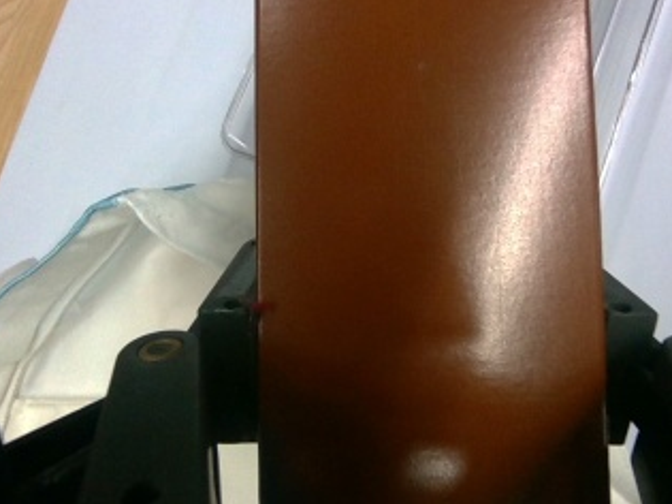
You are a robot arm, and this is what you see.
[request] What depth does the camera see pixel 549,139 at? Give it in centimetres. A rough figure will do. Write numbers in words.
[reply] seven centimetres
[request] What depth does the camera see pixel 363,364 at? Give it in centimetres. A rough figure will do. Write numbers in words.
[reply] seven centimetres
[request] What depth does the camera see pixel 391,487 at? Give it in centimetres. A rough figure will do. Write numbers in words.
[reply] seven centimetres
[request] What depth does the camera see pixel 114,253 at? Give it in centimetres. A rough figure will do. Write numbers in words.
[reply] twenty centimetres
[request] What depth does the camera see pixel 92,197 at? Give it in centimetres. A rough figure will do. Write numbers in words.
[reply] thirty centimetres
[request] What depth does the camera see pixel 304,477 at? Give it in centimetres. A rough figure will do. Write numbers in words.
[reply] seven centimetres
